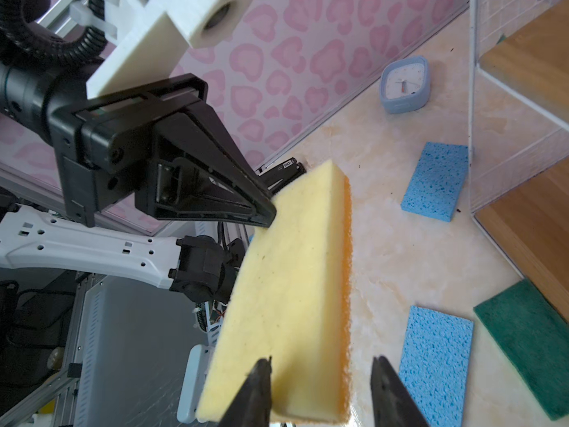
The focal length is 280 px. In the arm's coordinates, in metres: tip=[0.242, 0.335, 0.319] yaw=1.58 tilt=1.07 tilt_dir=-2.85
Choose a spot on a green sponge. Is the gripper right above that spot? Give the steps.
Green sponge: at (565, 375)
Spot straight below the gripper: (320, 372)
Error right in the image ≈ 0.129 m
Error up in the image ≈ 0.010 m
Image right, in the arm's axes = (cos(yaw), sin(yaw)) = (cos(1.58), sin(1.58)) = (-0.009, 1.000)
Image up, in the arm's axes = (-sin(yaw), cos(yaw)) = (-1.000, -0.009)
Move = error right × image right + error up × image up = 0.129 × (-0.009, 1.000) + 0.010 × (-1.000, -0.009) = (-0.011, 0.129) m
New position = tip + move = (0.242, 0.335) + (-0.011, 0.129) = (0.231, 0.464) m
Length of the move = √((-0.011)² + 0.129²) = 0.129 m
Lined up (within 0.02 m)? 0.129 ≥ 0.02, so no
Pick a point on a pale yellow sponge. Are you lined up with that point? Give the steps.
Pale yellow sponge: at (287, 312)
Spot straight below the gripper: (320, 372)
Error right in the image ≈ -0.017 m
Error up in the image ≈ 0.021 m
Image right, in the arm's axes = (cos(yaw), sin(yaw)) = (cos(1.58), sin(1.58)) = (-0.009, 1.000)
Image up, in the arm's axes = (-sin(yaw), cos(yaw)) = (-1.000, -0.009)
Move = error right × image right + error up × image up = -0.017 × (-0.009, 1.000) + 0.021 × (-1.000, -0.009) = (-0.021, -0.017) m
New position = tip + move = (0.242, 0.335) + (-0.021, -0.017) = (0.221, 0.318) m
Length of the move = √((-0.021)² + (-0.017)²) = 0.027 m
Lined up (within 0.02 m)? 0.027 ≥ 0.02, so no
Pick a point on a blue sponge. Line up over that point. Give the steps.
Blue sponge: at (437, 343)
Spot straight below the gripper: (320, 372)
Error right in the image ≈ 0.014 m
Error up in the image ≈ 0.045 m
Image right, in the arm's axes = (cos(yaw), sin(yaw)) = (cos(1.58), sin(1.58)) = (-0.009, 1.000)
Image up, in the arm's axes = (-sin(yaw), cos(yaw)) = (-1.000, -0.009)
Move = error right × image right + error up × image up = 0.014 × (-0.009, 1.000) + 0.045 × (-1.000, -0.009) = (-0.045, 0.014) m
New position = tip + move = (0.242, 0.335) + (-0.045, 0.014) = (0.197, 0.349) m
Length of the move = √((-0.045)² + 0.014²) = 0.047 m
Lined up before moving (within 0.02 m)? 0.047 ≥ 0.02, so no
